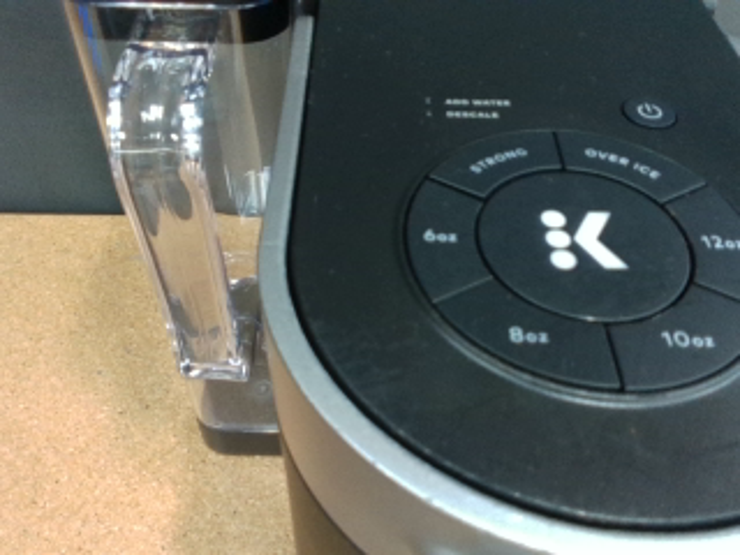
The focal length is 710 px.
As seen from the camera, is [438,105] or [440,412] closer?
[440,412]

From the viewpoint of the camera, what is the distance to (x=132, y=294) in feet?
1.667

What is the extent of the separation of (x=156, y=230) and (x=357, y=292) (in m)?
0.134

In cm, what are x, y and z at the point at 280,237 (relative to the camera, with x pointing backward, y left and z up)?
(-12.7, 1.8, 0.7)

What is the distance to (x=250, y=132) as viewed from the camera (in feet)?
0.827

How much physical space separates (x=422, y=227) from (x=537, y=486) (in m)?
0.051

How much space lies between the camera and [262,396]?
39.8cm

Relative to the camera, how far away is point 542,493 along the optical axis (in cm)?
9.8

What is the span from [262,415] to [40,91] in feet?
0.935

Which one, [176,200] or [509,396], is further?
[176,200]

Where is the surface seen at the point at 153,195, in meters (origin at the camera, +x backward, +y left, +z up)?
(-0.222, 0.071, 0.025)

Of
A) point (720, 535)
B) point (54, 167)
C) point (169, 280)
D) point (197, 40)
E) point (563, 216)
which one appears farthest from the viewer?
point (54, 167)

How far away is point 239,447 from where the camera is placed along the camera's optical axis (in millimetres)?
426

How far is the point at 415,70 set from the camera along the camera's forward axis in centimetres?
16.4

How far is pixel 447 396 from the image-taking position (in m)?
0.107

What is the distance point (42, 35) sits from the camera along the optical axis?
18.55 inches

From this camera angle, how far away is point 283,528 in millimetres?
402

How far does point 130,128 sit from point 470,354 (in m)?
0.145

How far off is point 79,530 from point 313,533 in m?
0.311

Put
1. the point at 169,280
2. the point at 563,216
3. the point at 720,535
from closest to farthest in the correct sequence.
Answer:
the point at 720,535, the point at 563,216, the point at 169,280

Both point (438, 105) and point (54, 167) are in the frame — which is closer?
point (438, 105)

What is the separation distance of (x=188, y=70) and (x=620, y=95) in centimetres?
13.0

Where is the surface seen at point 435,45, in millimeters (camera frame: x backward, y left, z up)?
(-171, -13, 56)
